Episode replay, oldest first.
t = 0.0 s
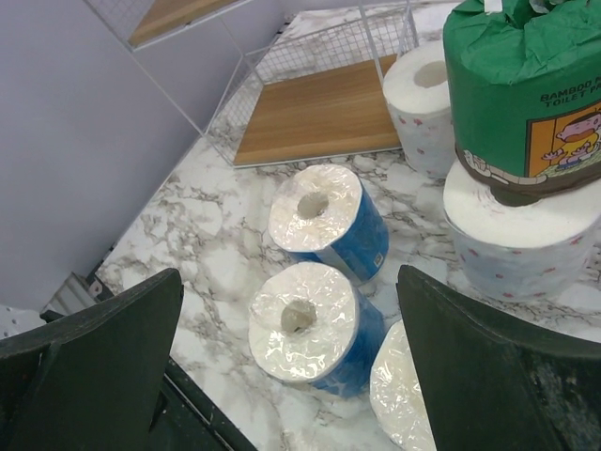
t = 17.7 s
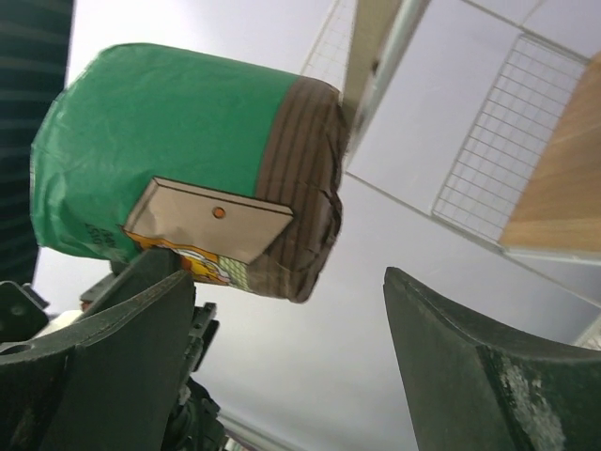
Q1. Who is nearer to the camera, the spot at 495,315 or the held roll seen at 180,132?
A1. The held roll seen at 180,132 is closest.

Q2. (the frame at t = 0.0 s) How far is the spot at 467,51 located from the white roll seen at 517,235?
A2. Best guess: 0.134 m.

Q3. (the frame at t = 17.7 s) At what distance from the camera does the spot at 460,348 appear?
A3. About 0.074 m from the camera.

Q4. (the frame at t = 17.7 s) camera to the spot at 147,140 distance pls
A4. The spot at 147,140 sits about 0.153 m away.

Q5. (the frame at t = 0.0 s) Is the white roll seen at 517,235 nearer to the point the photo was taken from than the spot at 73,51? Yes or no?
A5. yes

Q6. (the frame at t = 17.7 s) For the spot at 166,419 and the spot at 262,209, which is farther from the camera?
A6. It's the spot at 262,209.

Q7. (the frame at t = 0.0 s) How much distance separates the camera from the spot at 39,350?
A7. I'd say 0.070 m.

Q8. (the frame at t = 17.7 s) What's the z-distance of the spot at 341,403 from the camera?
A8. It's roughly 0.709 m from the lens.

